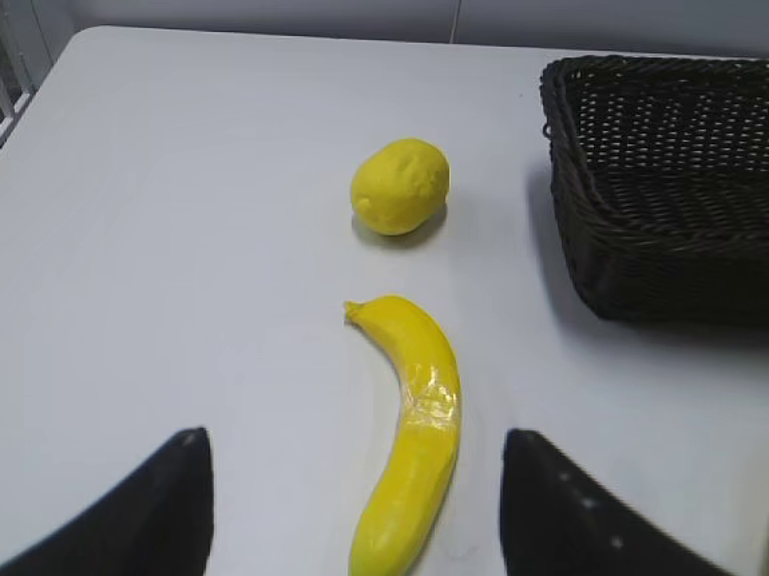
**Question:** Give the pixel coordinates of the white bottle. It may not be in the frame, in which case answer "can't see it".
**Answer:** can't see it

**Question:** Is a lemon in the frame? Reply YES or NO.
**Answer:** YES

